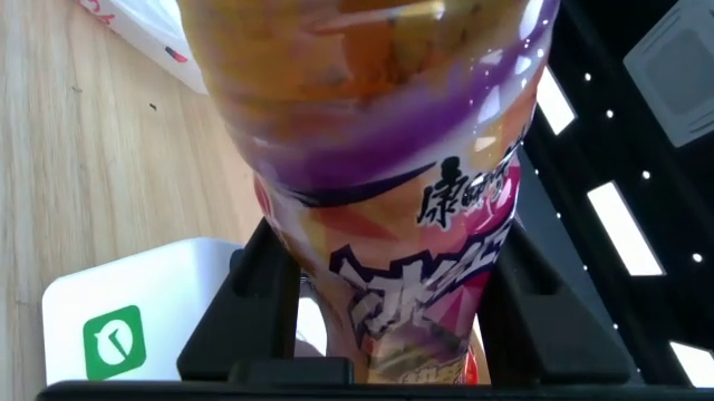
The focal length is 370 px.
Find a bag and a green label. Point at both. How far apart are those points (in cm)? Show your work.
Bag: at (145, 20), depth ≈ 18.8 cm
Green label: at (115, 346), depth ≈ 11.3 cm
Difference in the image plane ≈ 14.3 cm
Depth difference = 18.8 - 11.3 = 7.5 cm
Distance = √(difference in the image plane² + depth difference²) = √(14.3² + 7.5²) = 16.1 cm
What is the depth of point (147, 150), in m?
0.217
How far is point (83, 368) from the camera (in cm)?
11.3
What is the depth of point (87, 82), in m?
0.188
